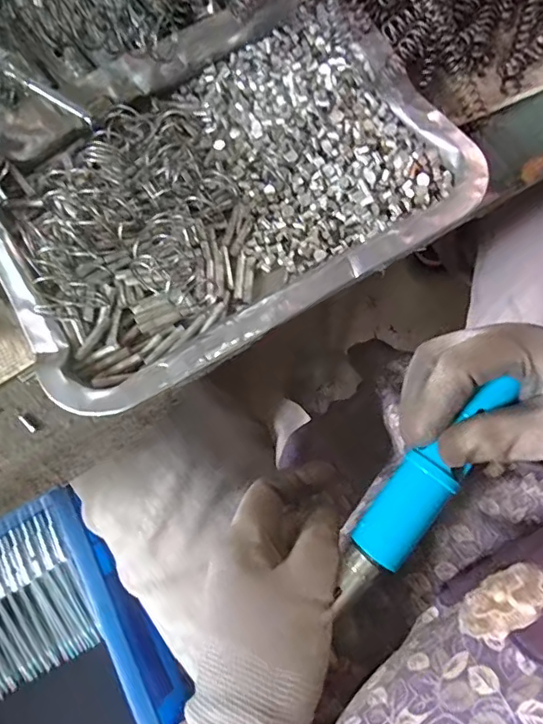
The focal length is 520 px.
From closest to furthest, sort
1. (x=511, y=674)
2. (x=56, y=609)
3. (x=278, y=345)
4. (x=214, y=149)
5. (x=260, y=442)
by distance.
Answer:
(x=511, y=674) < (x=214, y=149) < (x=260, y=442) < (x=56, y=609) < (x=278, y=345)

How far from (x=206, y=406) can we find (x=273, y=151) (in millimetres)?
208

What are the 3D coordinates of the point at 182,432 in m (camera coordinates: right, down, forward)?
(-0.067, 0.053, 0.391)

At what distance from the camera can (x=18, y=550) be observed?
1.609ft

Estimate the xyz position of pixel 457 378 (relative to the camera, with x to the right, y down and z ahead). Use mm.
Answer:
(92, 8, 258)

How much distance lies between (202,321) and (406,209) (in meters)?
0.128

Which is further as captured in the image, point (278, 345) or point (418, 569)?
point (278, 345)

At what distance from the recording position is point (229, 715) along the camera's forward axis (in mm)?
231

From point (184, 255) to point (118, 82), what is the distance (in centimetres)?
11.3

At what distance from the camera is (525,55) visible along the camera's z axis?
12.05 inches

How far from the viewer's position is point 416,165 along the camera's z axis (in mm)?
284

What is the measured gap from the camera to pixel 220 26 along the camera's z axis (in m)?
0.310

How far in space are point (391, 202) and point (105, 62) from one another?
7.41 inches

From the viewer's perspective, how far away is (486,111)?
0.307 meters

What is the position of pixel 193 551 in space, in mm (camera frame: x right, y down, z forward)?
(-56, 136, 374)

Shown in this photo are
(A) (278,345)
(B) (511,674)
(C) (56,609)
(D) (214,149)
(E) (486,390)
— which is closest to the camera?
(B) (511,674)

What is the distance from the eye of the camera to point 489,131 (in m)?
0.310

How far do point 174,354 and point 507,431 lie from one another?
16.7 centimetres

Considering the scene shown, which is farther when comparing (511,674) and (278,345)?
(278,345)

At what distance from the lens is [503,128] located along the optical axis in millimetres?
311

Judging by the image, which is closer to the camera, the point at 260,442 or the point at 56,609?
the point at 260,442

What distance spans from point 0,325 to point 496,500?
0.996ft

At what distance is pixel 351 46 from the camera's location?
302 mm
